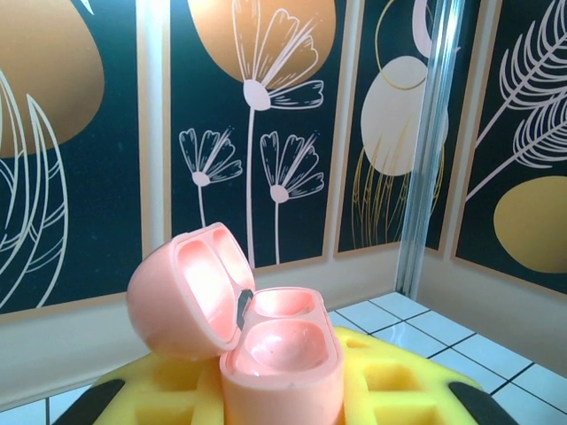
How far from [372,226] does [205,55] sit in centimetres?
49.6

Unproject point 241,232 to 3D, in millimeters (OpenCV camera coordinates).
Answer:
(-69, 31, 600)

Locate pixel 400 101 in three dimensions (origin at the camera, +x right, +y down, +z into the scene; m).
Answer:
(0.252, -0.241, 0.743)

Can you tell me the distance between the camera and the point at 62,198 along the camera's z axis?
442 mm

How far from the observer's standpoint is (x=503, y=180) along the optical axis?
69.0 cm

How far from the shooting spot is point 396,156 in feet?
2.55

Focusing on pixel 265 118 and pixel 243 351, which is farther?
pixel 265 118

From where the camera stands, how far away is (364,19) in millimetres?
640

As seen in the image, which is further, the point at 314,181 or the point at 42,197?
the point at 314,181

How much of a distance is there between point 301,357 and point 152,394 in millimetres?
27

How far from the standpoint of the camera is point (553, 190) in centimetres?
62.3

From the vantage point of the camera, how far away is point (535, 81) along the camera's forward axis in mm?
630

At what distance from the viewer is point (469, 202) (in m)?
0.75

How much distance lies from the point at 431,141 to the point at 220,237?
806mm

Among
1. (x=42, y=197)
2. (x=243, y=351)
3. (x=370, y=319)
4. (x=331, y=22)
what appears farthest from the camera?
(x=370, y=319)

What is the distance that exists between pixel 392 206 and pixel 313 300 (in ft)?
2.51

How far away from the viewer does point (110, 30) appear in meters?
0.43

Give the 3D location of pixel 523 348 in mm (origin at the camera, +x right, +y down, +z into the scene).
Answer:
(470, 261, 676)

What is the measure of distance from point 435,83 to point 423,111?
6.2 cm

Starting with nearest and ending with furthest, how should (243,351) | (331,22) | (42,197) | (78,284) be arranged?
(243,351) < (42,197) < (78,284) < (331,22)

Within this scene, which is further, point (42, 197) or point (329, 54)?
point (329, 54)

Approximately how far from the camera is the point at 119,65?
44.2 centimetres

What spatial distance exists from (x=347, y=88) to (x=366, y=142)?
0.12 meters
